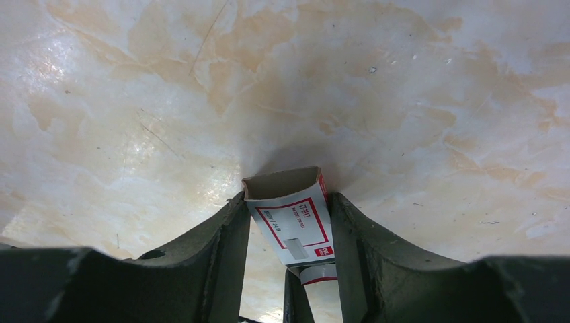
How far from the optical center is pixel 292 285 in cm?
18.7

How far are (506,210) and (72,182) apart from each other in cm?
22.8

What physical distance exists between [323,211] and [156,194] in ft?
0.289

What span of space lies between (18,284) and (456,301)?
0.056 metres

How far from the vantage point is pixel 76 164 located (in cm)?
13.9

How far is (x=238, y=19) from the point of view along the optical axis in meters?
0.091

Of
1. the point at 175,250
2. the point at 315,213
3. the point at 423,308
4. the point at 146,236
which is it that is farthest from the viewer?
the point at 146,236

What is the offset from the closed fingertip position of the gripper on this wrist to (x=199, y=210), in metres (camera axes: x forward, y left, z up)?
(0.012, 0.050, -0.008)

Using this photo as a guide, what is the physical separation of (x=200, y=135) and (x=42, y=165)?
86mm

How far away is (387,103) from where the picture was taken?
0.360 ft

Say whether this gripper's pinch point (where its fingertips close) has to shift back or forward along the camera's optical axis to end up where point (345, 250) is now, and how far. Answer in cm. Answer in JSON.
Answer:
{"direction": "back", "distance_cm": 4.5}

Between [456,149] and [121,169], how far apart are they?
0.155 meters

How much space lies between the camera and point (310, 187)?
12.9cm

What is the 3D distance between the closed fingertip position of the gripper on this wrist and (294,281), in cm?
7.0

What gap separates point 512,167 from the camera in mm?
130

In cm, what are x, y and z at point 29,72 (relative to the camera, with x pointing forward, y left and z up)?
(10.6, 9.6, 3.3)

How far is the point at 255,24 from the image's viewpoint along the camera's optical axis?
0.301 feet

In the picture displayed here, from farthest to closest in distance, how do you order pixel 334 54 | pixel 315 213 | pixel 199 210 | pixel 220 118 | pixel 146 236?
pixel 146 236, pixel 199 210, pixel 315 213, pixel 220 118, pixel 334 54

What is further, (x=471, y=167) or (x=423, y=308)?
(x=471, y=167)

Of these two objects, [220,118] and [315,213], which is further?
[315,213]

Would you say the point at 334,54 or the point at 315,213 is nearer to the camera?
the point at 334,54

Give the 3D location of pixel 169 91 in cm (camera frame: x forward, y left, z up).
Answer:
(10.9, 4.5, 2.7)

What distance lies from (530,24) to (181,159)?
13.9cm

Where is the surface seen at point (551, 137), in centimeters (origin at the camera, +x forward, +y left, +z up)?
(11.8, -10.8, 1.0)

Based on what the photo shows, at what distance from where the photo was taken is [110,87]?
0.358 feet

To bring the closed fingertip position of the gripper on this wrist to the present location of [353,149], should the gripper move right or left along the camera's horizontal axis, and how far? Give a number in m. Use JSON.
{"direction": "right", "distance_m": 0.028}

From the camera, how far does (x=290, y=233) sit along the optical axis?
0.494ft
